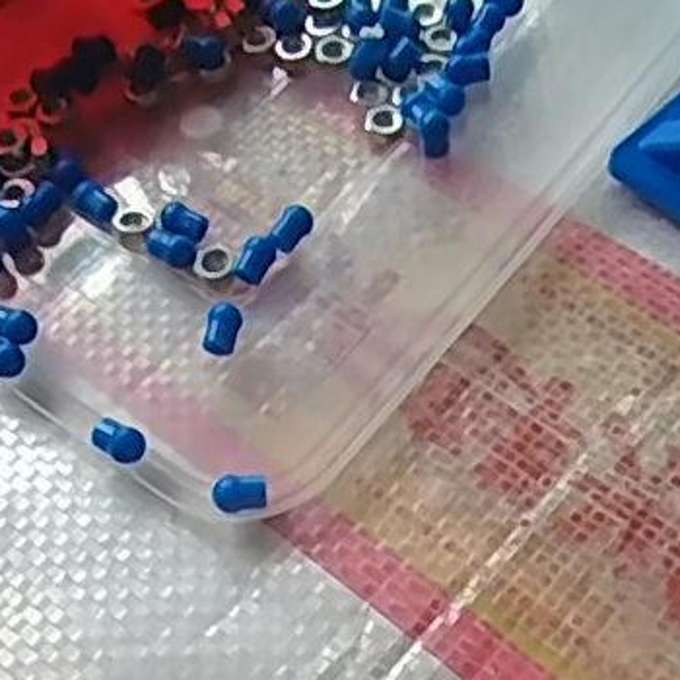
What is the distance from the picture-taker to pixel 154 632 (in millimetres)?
152

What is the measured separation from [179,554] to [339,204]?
0.069 meters

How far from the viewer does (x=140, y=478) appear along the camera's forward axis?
0.167 meters

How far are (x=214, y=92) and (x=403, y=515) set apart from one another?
0.093 metres

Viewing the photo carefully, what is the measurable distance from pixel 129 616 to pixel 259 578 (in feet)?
0.062

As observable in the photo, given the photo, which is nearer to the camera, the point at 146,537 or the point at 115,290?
the point at 146,537

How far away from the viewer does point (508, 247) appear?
18.3 cm

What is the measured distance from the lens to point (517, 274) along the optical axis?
0.595 feet

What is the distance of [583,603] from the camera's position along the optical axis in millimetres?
150

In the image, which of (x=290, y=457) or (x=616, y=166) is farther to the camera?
(x=616, y=166)

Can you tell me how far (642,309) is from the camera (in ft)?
0.574

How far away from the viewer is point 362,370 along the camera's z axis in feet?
0.571

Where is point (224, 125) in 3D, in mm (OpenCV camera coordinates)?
(-21, -40, 207)

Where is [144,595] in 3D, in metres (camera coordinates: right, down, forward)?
(-0.028, 0.036, 0.156)

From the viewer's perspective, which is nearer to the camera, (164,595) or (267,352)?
(164,595)

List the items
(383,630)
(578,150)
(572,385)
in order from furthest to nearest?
(578,150) > (572,385) > (383,630)

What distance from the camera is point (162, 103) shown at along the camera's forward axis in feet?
0.681

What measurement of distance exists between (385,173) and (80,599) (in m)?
0.089

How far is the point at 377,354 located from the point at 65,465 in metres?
0.051

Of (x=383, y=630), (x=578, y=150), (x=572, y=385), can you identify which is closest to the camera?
(x=383, y=630)

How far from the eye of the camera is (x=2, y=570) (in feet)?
0.525

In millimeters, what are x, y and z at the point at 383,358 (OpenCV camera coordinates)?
(7, 3, 174)

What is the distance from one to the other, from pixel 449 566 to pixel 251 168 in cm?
8.5
